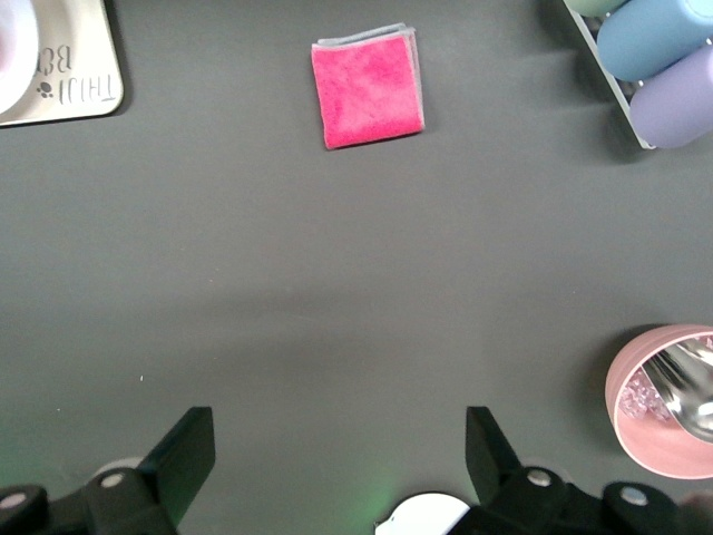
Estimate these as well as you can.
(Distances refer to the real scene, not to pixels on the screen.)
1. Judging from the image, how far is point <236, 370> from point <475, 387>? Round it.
34 cm
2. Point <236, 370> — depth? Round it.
63 cm
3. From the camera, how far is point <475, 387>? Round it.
61 cm
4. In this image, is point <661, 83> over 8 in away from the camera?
yes
